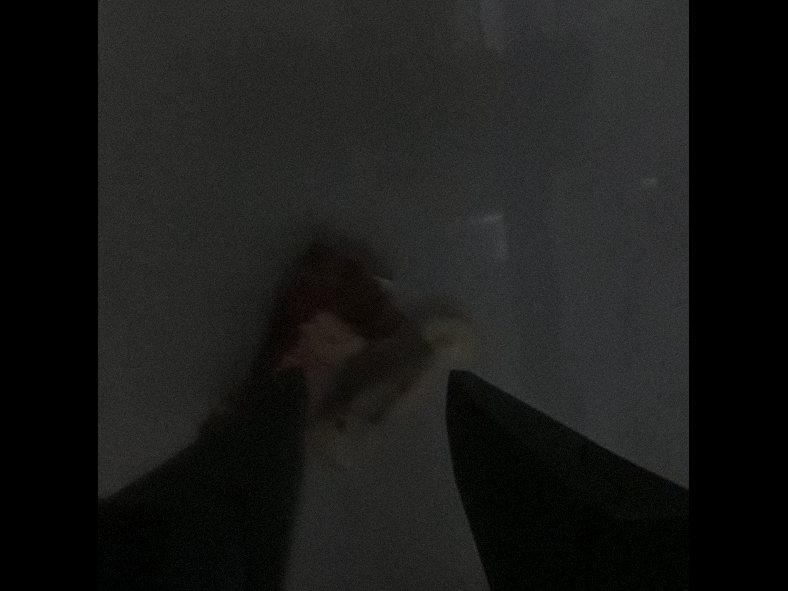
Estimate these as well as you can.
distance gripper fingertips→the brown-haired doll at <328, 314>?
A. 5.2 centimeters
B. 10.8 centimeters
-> A
